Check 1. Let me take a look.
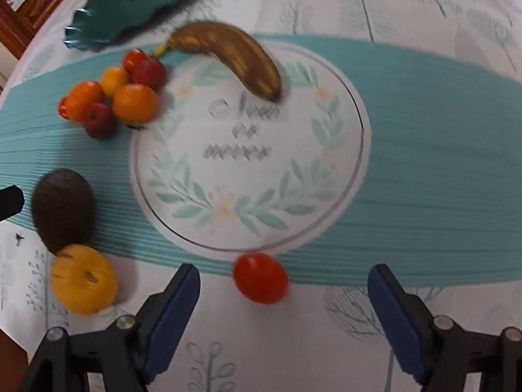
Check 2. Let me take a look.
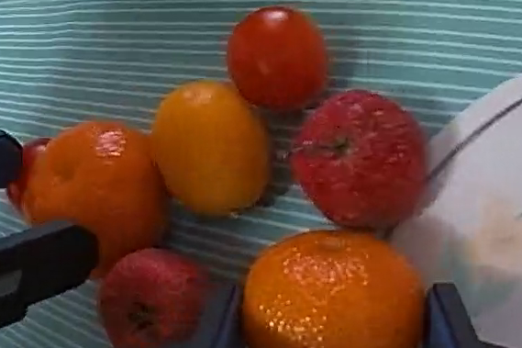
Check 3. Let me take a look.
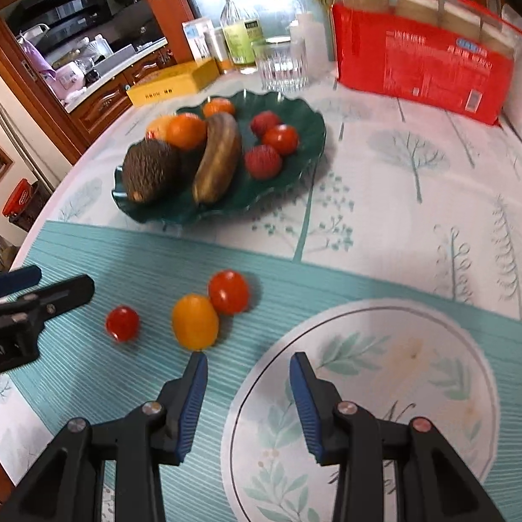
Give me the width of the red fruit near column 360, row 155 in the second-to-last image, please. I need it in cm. 3.3 centimetres.
